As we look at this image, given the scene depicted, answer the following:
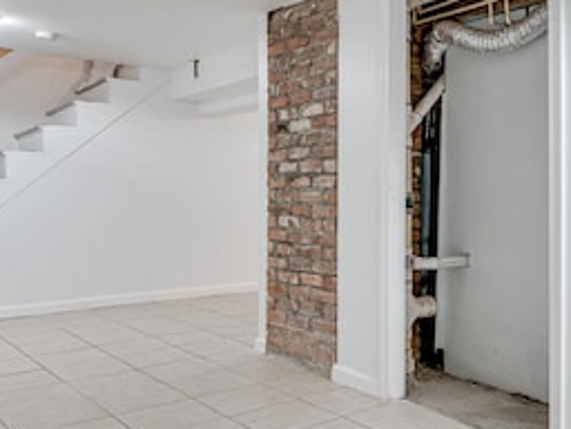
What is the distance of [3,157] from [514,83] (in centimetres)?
475

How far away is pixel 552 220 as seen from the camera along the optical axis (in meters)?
2.29

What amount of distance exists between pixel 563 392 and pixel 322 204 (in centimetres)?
196

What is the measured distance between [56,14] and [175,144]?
2224 mm

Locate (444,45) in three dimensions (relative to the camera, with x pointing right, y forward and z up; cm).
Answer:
(93, 351, 99)

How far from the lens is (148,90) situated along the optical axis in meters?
6.69

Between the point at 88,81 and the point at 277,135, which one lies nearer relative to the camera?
the point at 277,135

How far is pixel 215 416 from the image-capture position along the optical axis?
3.26 m

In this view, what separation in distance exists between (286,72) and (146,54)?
7.31 feet

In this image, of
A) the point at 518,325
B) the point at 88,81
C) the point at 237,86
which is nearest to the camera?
the point at 518,325

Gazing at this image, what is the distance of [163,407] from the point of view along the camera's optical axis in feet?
11.3

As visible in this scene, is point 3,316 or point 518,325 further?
point 3,316

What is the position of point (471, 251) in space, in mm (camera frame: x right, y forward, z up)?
(1100, 3535, -221)

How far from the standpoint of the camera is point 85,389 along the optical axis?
3.88m

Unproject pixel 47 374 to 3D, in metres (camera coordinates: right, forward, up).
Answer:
(-1.34, 4.28, -0.95)

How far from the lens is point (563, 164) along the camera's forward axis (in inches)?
87.9

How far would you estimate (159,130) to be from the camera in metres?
6.83

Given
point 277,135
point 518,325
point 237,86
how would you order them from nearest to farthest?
point 518,325
point 277,135
point 237,86

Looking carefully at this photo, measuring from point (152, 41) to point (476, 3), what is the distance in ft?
9.93

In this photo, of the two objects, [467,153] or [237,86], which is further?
[237,86]

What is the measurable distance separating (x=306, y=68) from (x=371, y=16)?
2.30 feet

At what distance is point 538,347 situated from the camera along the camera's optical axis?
312 centimetres

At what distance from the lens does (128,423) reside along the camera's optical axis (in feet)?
10.7
